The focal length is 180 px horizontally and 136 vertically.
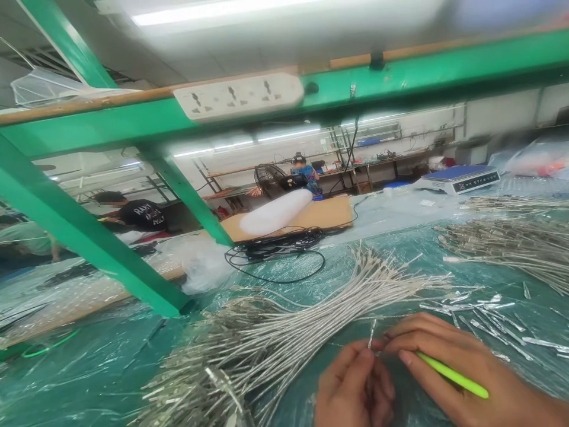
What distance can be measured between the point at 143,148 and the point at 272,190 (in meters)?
0.779

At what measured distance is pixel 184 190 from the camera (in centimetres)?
73.4

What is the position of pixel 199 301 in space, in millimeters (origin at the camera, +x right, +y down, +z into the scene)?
(-206, 301, 555)

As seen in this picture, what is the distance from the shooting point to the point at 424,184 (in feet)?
2.799

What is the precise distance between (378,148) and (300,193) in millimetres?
2860

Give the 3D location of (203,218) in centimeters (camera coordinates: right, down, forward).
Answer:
(-27.6, 2.3, 77.1)

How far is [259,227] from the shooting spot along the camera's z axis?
83.2 centimetres

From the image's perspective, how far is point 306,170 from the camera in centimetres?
253.1

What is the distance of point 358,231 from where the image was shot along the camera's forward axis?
0.648 meters

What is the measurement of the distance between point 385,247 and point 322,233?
10.11 inches

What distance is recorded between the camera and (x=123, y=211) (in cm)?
331.3

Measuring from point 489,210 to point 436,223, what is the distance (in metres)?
0.193

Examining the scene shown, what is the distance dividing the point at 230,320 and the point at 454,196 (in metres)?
0.969

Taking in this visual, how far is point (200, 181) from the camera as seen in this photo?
3828mm

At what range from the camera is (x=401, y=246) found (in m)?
0.471

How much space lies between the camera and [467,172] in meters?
0.713

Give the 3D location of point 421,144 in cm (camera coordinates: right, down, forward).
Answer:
(250.0, -171.5, 288.2)

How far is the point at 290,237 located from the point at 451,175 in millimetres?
849
